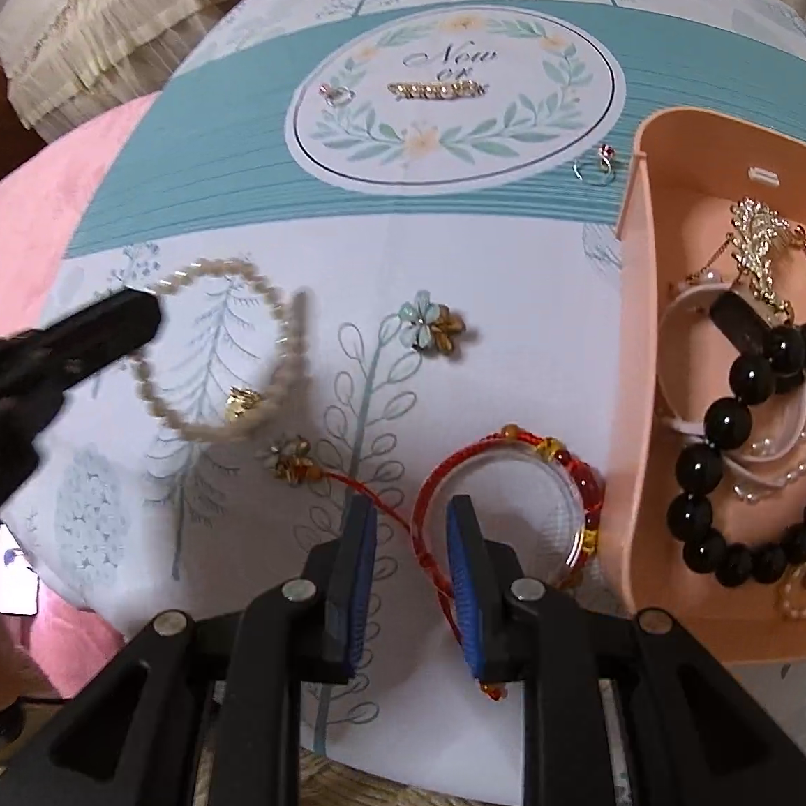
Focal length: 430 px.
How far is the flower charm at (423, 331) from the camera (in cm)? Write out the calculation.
Actual size ≈ 2.0 cm
Edges: (411, 347), (445, 305)
Size in pixels = √((445 - 411)² + (347 - 305)²) = 54 px
Distance from the camera = focal length × actual size / size in pixels = 430 × 2.0 / 54 = 15.9 cm
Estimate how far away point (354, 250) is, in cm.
17.9
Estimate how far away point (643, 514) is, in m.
0.122
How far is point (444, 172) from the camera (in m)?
0.177
